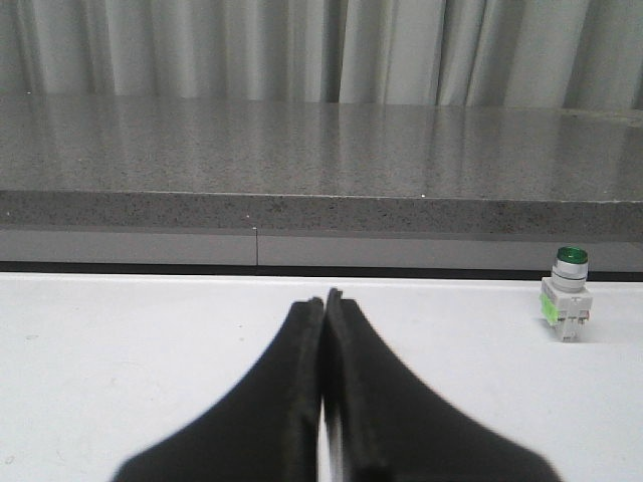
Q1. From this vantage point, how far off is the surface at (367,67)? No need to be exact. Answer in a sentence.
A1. The z-distance from the camera to the surface at (367,67) is 108 centimeters.

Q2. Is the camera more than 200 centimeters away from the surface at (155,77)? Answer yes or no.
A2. no

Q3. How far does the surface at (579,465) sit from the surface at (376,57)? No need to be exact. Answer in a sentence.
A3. The distance from the surface at (376,57) to the surface at (579,465) is 92 centimeters.

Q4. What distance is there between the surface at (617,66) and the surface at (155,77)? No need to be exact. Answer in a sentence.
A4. The surface at (617,66) and the surface at (155,77) sit about 103 centimeters from each other.

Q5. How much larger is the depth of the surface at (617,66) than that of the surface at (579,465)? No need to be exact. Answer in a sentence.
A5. The surface at (617,66) is farther from the camera than the surface at (579,465) by 80 centimeters.

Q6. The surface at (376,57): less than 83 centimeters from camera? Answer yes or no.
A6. no

